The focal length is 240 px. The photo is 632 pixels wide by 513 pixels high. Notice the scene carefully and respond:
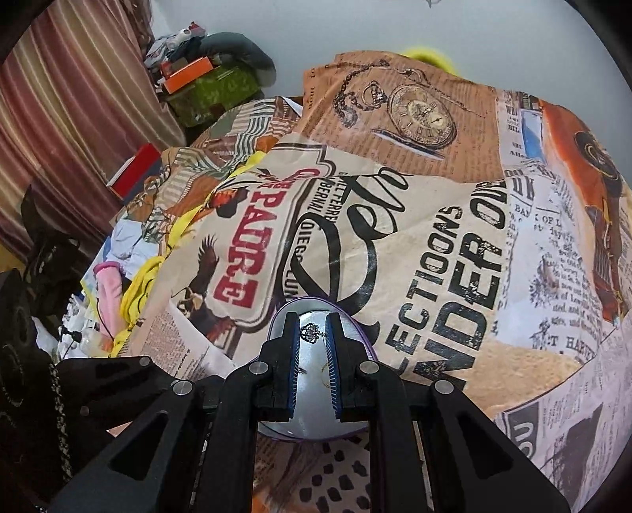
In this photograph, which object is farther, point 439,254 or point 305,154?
point 305,154

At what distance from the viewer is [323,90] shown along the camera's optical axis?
37.5cm

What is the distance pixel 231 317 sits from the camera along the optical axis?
201 mm

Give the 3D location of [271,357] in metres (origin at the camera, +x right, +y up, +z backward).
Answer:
(-0.014, -0.036, -0.085)

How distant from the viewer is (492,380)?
11.5 centimetres

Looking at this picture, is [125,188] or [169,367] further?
[125,188]

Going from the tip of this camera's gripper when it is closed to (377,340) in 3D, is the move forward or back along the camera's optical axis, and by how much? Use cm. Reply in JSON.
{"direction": "forward", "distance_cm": 3.9}

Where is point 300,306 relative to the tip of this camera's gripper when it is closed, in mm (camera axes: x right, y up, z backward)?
(-7, 5, -36)

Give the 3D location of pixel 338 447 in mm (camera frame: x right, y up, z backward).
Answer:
(20, -126, -129)

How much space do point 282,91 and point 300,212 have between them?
1535 millimetres

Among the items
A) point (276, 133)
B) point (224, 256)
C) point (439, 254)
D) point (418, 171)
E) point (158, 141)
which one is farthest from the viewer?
point (158, 141)

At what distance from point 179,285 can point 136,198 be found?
73.1 cm

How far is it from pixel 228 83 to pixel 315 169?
1262mm

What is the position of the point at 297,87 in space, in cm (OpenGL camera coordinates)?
(-6.8, 108.6, -124.6)

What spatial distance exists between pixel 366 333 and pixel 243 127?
2.874 feet

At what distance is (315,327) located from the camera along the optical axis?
15.4cm

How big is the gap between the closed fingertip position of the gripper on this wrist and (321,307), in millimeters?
33

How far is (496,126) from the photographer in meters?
0.322

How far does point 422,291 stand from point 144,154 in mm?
1165

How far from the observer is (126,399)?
0.087m

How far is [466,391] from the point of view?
122 mm

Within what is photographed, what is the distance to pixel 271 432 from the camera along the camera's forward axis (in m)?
0.123

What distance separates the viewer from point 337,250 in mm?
200

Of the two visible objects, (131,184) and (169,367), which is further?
(131,184)

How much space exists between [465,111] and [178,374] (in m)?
0.600

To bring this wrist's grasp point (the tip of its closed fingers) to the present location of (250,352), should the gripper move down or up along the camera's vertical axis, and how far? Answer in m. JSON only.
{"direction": "down", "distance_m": 0.040}

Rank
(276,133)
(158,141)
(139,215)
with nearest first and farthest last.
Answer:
(139,215), (276,133), (158,141)
